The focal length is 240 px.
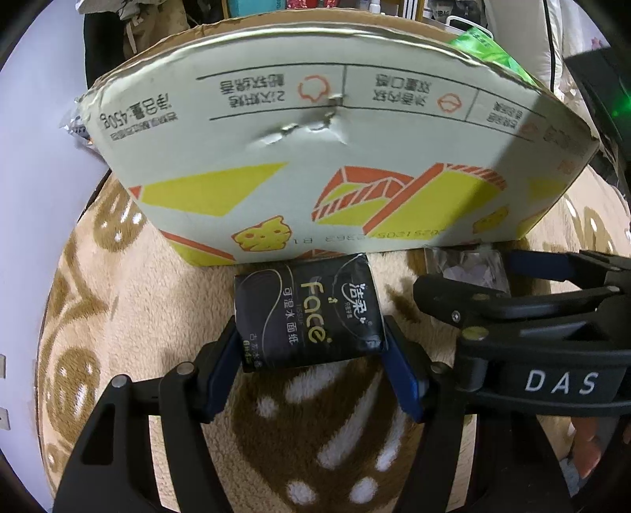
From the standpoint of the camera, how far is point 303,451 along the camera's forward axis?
0.301ft

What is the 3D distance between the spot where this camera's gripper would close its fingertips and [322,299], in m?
0.034

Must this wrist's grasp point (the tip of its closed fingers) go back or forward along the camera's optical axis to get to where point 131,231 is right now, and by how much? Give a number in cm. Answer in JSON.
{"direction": "forward", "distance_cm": 3.2}

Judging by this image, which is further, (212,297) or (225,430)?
(212,297)

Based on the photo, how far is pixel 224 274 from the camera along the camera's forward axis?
0.132 meters

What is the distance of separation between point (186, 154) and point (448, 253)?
0.147 meters

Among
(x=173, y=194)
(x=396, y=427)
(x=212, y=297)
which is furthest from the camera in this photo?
(x=212, y=297)

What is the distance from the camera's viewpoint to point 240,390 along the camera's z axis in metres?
0.106

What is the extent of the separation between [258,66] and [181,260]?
5.14 inches

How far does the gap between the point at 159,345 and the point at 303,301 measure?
0.305 ft

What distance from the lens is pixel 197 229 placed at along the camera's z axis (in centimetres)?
9.7

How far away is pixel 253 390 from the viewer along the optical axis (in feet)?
0.350

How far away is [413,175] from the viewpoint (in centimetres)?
8.0

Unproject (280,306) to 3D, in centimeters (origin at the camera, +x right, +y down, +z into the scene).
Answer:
(-1.4, 2.1, 10.2)

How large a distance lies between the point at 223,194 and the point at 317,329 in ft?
0.211

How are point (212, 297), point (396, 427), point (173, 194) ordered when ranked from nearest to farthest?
point (173, 194)
point (396, 427)
point (212, 297)

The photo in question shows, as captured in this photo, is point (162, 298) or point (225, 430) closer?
point (225, 430)

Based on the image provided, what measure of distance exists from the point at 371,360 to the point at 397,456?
5.9cm

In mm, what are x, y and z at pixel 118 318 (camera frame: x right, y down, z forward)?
(-134, 43, 126)

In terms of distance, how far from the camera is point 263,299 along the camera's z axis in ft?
0.339

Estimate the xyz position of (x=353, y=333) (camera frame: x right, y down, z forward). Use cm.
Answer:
(1.7, 3.2, 9.6)

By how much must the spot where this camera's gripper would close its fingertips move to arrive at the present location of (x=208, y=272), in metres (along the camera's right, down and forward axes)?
(-0.060, -0.026, 0.003)

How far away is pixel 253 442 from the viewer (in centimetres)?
9.3

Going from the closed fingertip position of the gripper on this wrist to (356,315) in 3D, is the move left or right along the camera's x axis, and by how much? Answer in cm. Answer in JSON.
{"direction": "right", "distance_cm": 1.9}

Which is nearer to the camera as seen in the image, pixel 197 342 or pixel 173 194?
pixel 173 194

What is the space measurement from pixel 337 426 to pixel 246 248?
0.099 metres

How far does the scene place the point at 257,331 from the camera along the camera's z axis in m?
0.099
